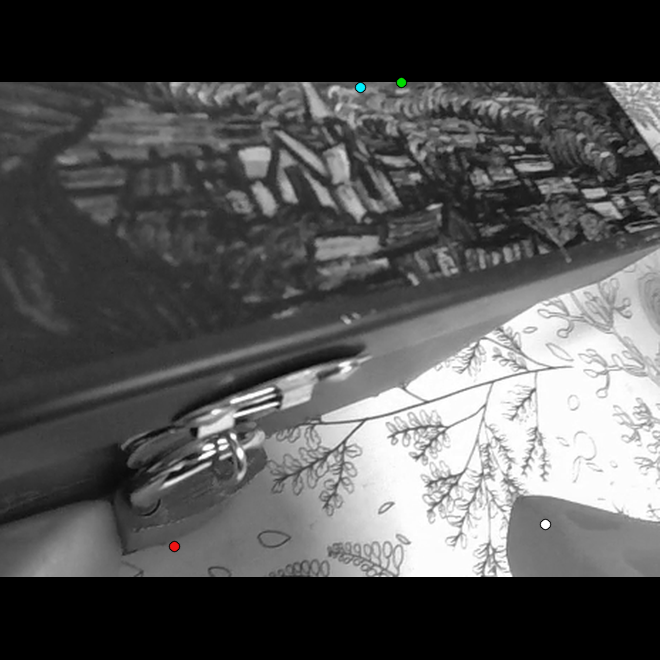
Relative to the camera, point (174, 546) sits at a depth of 10.5 cm.
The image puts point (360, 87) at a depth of 7.0 cm.
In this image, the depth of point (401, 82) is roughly 7.4 cm.
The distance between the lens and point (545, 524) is 8.3 cm.
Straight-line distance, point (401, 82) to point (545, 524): 6.6 cm.
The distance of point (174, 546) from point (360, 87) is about 8.7 cm.
